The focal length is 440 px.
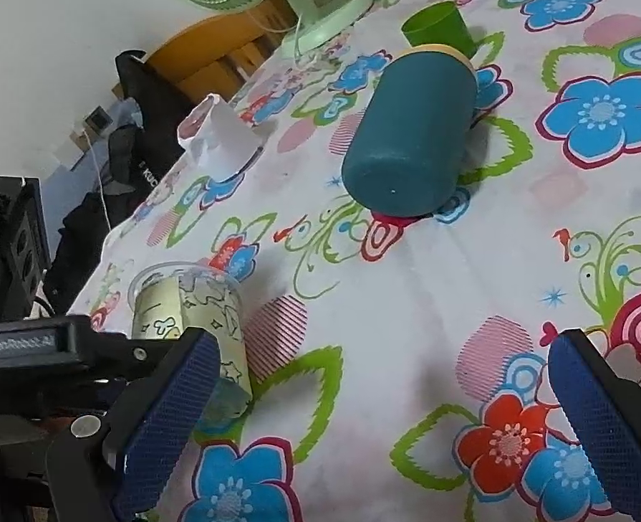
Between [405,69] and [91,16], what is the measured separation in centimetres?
137.3

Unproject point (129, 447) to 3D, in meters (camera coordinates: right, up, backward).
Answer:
(-0.037, -0.036, -0.074)

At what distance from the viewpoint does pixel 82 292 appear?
557 millimetres

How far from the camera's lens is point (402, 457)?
0.542 feet

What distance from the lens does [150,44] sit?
110.7 centimetres

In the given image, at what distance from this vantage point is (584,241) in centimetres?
16.8

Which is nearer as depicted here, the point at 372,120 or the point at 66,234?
the point at 372,120

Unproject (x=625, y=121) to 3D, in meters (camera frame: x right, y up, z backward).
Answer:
(0.163, 0.072, -0.187)

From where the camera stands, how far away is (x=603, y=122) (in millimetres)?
196

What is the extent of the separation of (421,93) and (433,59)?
0.114 ft

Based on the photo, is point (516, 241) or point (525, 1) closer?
point (516, 241)

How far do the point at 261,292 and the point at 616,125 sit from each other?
24.2cm

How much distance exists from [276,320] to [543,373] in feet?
0.534

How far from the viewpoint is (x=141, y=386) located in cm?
9.2

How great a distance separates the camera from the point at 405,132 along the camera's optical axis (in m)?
0.215

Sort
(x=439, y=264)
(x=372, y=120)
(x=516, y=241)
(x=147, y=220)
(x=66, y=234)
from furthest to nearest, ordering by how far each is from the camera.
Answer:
(x=66, y=234) → (x=147, y=220) → (x=372, y=120) → (x=439, y=264) → (x=516, y=241)

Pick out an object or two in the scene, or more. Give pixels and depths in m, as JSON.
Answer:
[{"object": "teal bottle", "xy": [412, 133], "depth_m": 0.214}, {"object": "white paper holder", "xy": [218, 140], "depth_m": 0.420}, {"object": "green cup", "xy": [437, 29], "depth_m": 0.304}]

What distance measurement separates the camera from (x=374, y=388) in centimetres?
19.5
